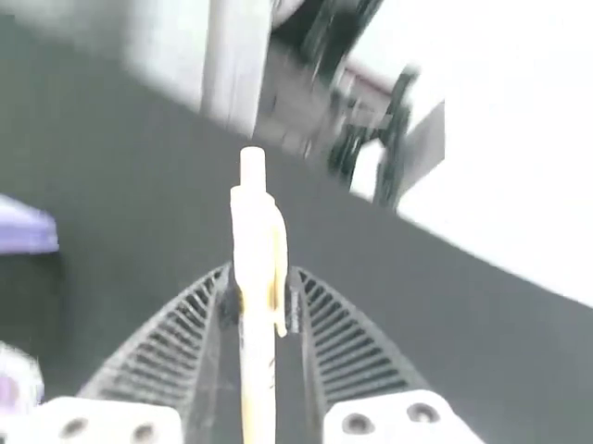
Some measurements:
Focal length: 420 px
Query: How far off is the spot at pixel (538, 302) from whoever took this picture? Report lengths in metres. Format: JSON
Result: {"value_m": 0.444}
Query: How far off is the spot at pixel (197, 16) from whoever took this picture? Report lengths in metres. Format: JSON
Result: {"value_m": 0.465}
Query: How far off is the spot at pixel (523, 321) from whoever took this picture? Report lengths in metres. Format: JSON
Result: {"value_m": 0.423}
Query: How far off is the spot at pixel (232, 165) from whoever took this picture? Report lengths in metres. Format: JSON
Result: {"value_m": 0.400}
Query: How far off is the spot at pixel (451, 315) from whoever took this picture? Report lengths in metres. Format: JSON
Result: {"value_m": 0.397}
